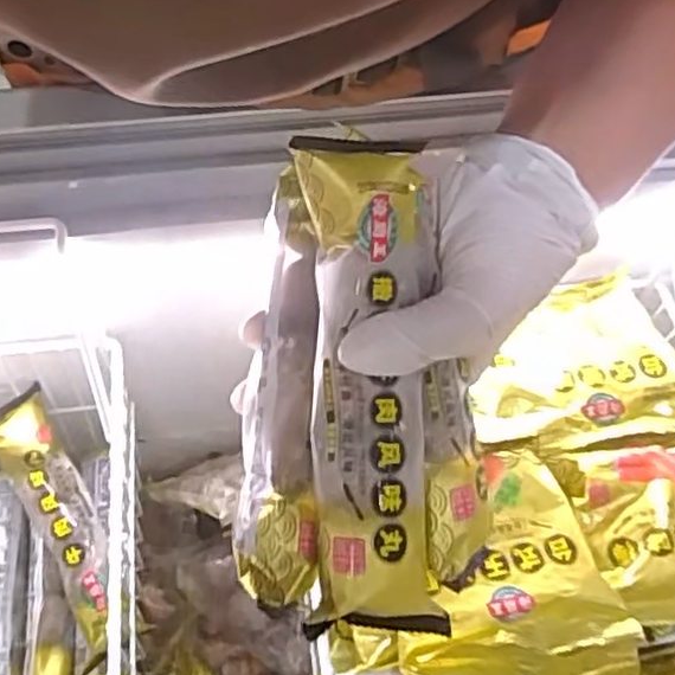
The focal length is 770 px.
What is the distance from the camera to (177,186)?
1.438 ft

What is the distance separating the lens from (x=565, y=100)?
0.32 metres

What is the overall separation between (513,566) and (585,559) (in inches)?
1.53

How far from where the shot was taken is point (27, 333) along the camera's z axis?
18.87 inches

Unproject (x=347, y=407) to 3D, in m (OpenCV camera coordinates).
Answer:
(0.002, 0.025, 0.290)

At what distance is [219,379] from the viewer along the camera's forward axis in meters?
0.55

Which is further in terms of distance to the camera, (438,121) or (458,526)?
(438,121)

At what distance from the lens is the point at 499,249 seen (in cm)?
30.8

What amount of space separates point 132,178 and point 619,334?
0.32 m

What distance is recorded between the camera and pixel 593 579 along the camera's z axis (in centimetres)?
41.9

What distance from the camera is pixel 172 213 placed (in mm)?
439

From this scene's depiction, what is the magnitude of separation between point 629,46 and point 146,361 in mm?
359

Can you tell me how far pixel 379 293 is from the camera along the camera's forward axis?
0.29m

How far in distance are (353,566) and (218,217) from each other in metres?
0.23

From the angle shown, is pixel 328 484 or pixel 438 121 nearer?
pixel 328 484

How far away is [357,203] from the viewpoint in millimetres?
291

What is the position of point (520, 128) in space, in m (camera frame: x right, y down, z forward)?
(0.077, -0.091, 0.331)

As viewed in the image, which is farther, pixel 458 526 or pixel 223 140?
pixel 223 140

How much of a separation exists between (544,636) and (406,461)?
0.566 feet

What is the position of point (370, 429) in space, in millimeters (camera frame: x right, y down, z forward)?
(10, 32, 289)

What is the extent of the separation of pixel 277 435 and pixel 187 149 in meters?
0.20
